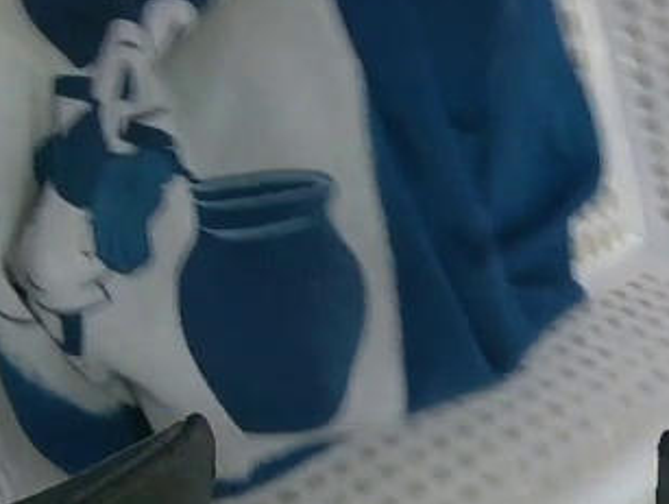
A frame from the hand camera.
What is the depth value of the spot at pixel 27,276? Approx. 0.212 m
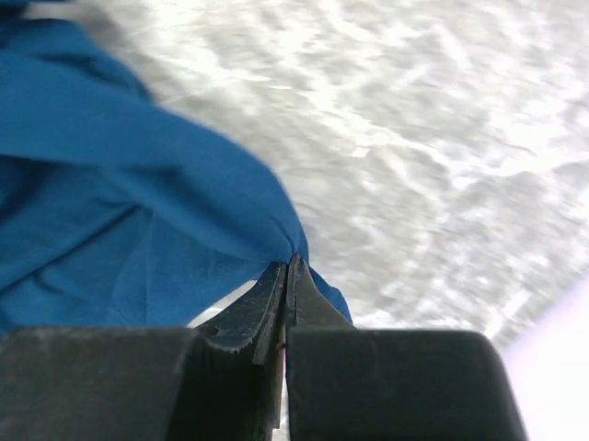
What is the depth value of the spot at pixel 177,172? Approx. 0.182 m
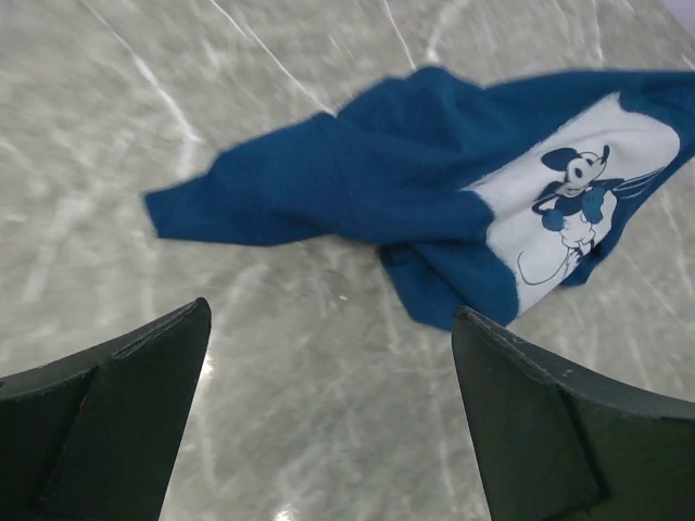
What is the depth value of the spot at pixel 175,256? Approx. 0.333 m
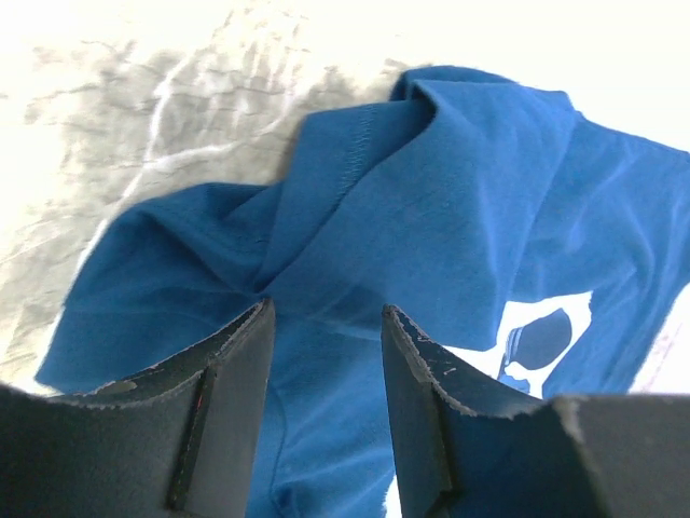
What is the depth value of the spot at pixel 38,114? Approx. 0.113 m
